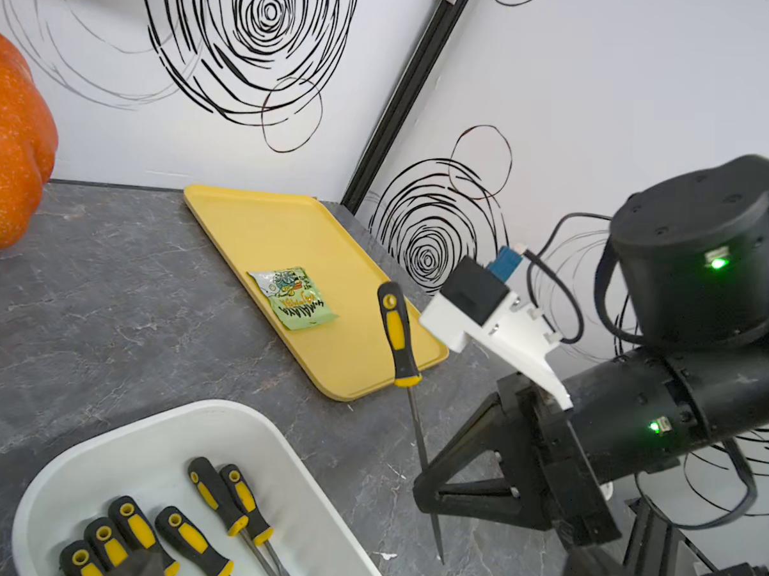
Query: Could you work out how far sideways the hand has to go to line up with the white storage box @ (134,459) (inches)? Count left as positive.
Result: 6.1
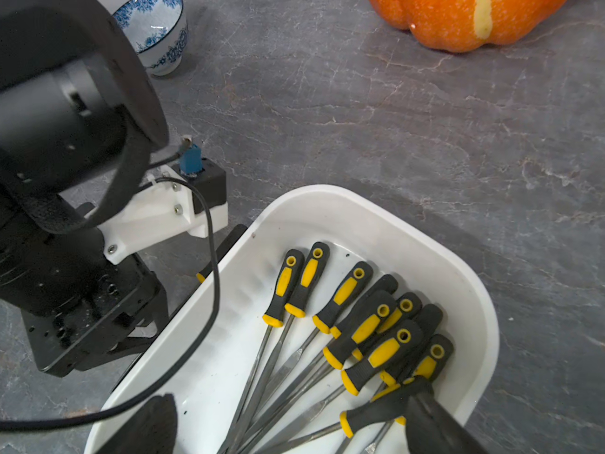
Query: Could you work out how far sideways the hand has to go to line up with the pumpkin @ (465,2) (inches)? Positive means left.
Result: -5.4
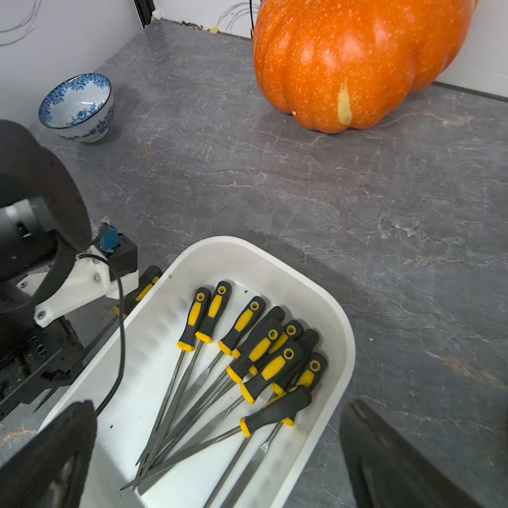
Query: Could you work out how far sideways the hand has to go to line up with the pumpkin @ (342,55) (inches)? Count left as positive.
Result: -4.7
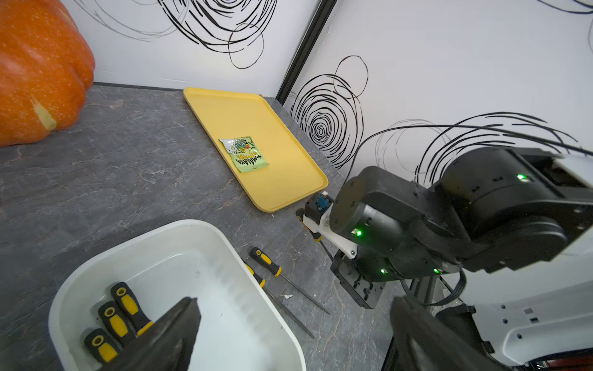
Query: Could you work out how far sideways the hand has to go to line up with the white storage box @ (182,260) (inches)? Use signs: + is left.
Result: 6.3
